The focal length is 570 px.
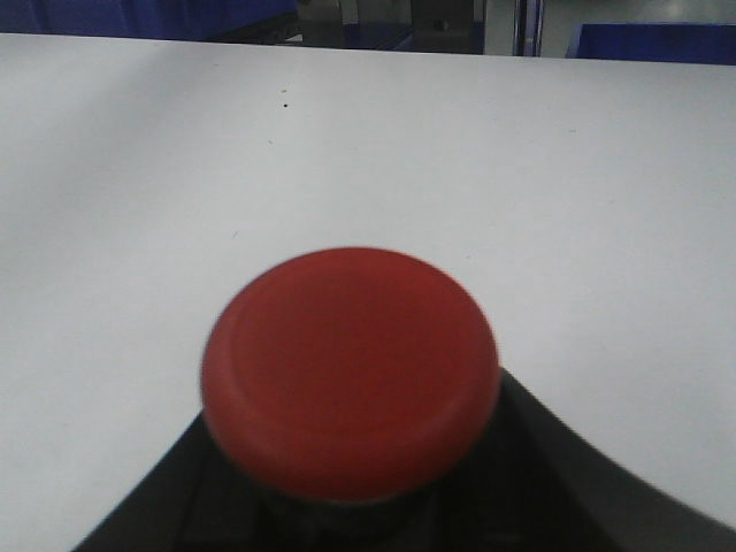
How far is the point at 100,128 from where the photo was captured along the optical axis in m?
0.28

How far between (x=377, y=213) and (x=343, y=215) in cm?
1.4

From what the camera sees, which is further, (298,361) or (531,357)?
(531,357)

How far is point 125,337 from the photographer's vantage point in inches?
8.32

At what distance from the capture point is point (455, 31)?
441 mm

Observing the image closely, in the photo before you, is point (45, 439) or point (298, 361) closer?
point (298, 361)

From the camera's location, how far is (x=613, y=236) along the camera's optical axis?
19.9 cm

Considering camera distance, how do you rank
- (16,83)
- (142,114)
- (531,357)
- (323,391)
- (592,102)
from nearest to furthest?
(323,391)
(531,357)
(592,102)
(142,114)
(16,83)

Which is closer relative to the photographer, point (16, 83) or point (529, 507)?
point (529, 507)

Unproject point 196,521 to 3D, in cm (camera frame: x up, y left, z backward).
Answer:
(-3.3, 2.1, -7.1)

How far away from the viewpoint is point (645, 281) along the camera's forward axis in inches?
7.74

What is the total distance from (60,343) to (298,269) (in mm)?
165

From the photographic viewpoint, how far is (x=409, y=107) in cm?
25.8

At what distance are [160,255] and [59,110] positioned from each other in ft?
0.42

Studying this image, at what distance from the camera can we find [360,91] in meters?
0.28

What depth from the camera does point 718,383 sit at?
16.3cm

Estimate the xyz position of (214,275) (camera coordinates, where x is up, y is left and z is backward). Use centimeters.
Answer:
(-0.7, 6.2, -23.3)

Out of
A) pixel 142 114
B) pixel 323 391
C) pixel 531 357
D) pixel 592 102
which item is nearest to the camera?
pixel 323 391

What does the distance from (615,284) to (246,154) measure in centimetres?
15.8

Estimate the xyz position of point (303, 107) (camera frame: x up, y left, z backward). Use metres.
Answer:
(0.072, 0.031, -0.271)

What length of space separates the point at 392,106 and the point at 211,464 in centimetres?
20.8

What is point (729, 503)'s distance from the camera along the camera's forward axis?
0.422 ft

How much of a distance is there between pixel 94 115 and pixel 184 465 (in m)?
0.26
